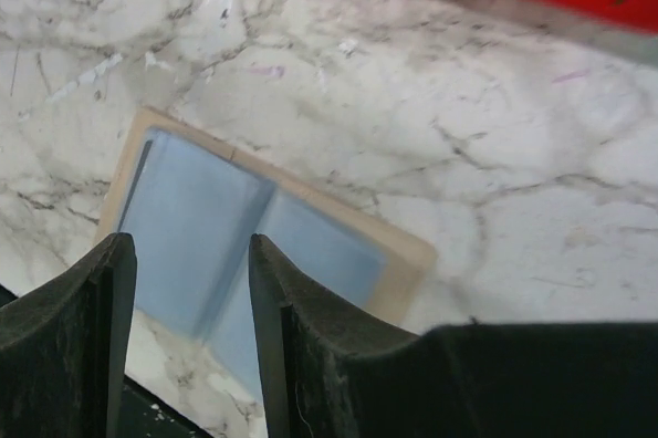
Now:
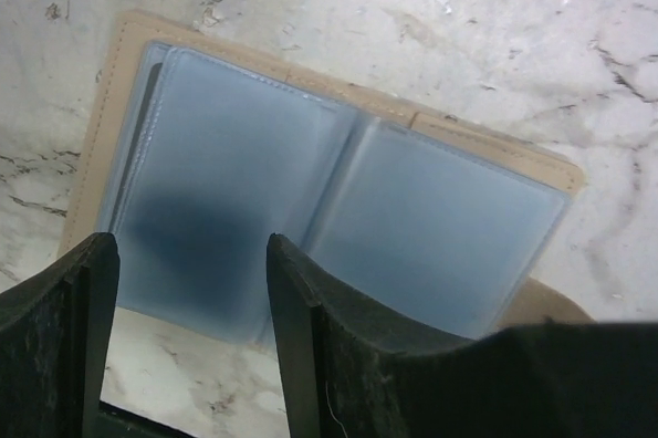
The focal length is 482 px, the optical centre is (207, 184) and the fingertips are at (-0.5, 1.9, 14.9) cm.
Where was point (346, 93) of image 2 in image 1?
[266, 169]
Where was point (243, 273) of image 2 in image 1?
[197, 281]
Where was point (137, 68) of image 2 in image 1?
[140, 139]
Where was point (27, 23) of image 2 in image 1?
[84, 101]
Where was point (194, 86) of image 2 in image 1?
[170, 156]
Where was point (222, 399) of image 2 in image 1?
[185, 375]
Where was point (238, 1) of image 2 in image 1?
[198, 90]
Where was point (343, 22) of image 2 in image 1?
[260, 104]
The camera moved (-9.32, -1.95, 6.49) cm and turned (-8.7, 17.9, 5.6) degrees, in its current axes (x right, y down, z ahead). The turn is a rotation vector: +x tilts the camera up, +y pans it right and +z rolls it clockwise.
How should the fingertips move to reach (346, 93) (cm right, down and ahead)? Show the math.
In image 1: (266, 169)
Lens distortion: small
With the camera's turn undone = (266, 169) rotated by (8.7, -17.9, -5.6) degrees = (108, 95)
Disparity in x = 108 - 346 = -238 px
Pixels from centre = 108 - 207 = -99 px
Depth = (focal length · move right - pixels from centre · move ahead) / disparity = (482 · (-9.32) - (-99) · 6.49) / (-238) = (-4492.24 - (-642.51)) / (-238) = -3849.73 / (-238) = 16.2 cm
Right of the camera = (x - centre x) · depth / focal length = (346 - 207) · 16.2 / 482 = 4.7 cm
Down from the camera = (y - centre y) · depth / focal length = (93 - 184) · 16.2 / 482 = -3.1 cm
Offset = (right, down, depth) - fingertips = (4.7, -3.1, 16.2) - (-0.5, 1.9, 14.9) = (5.2, -5.0, 1.3) cm
Between the fingers? no
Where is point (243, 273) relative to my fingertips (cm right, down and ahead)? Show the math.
In image 1: (197, 281)
Lens distortion: small
With the camera's turn undone = (197, 281) rotated by (8.7, -17.9, -5.6) degrees = (48, 217)
Disparity in x = 48 - 243 = -195 px
Pixels from centre = 48 - 207 = -159 px
Depth = (focal length · move right - pixels from centre · move ahead) / disparity = (482 · (-9.32) - (-159) · 6.49) / (-195) = (-4492.24 - (-1031.91)) / (-195) = -3460.33 / (-195) = 17.7 cm
Right of the camera = (x - centre x) · depth / focal length = (243 - 207) · 17.7 / 482 = 1.3 cm
Down from the camera = (y - centre y) · depth / focal length = (273 - 184) · 17.7 / 482 = 3.3 cm
Offset = (right, down, depth) - fingertips = (1.3, 3.3, 17.7) - (-0.5, 1.9, 14.9) = (1.8, 1.4, 2.8) cm
Between the fingers? no
